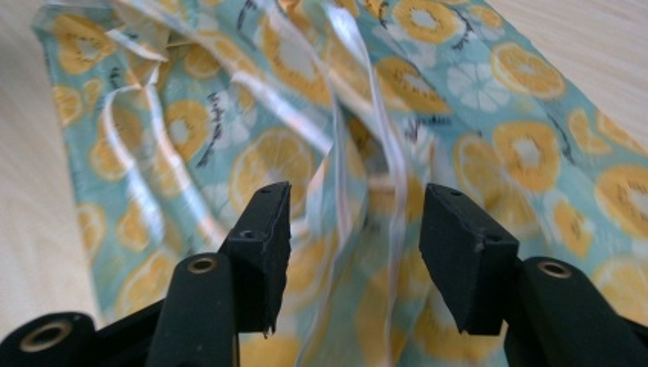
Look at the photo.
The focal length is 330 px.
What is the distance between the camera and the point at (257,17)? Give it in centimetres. Close to 21 cm.
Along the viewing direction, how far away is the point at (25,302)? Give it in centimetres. Estimated at 19 cm.
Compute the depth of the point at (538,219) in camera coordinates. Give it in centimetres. Roughly 18 cm.
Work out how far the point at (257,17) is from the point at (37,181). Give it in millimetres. Somewhere around 187 mm.
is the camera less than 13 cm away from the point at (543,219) No.
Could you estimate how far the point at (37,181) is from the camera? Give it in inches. Roughly 9 in from the viewpoint.
